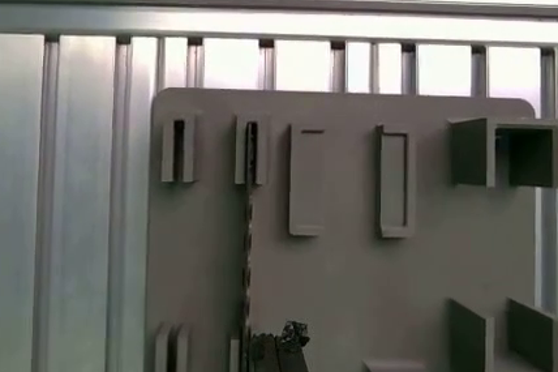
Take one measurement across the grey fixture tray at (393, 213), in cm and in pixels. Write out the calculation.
Actual size ≈ 20.7 cm
Edges: (149, 255), (533, 267)
Size in pixels = √((533 - 149)² + (267 - 255)²) = 384 px
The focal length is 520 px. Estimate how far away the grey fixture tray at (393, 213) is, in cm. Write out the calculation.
Depth = focal length · actual size / size in pixels = 520 · 20.7 / 384 = 28.0 cm
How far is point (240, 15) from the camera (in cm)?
28.7
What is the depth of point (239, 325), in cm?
27.2
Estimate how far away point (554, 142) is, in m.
0.24
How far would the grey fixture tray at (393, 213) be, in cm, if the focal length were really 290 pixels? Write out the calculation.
Depth = focal length · actual size / size in pixels = 290 · 20.7 / 384 = 15.6 cm
